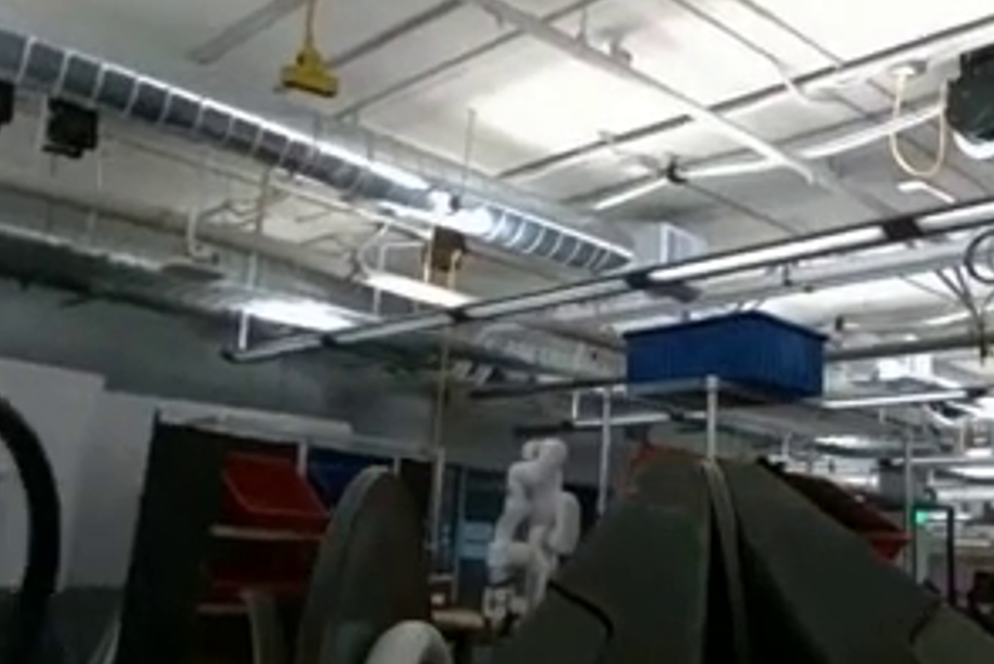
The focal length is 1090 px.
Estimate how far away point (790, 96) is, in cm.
416.8
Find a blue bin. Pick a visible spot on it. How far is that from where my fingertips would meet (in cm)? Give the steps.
Where the fingertips would meet: at (713, 502), depth ~ 10.9 cm
Blue bin: at (749, 348), depth ~ 324.2 cm
Ahead = object depth - fingertip depth = 324.2 - 10.9 = 313.3 cm
Right of the fingertips ~ 41.1 cm
Down from the fingertips ~ 7.8 cm
Straight-line distance = sqrt(ahead**2 + right**2 + down**2) = sqrt(313.3**2 + 41.1**2 + 7.8**2) = 316.1 cm
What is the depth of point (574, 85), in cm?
423.0
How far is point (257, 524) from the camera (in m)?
4.45
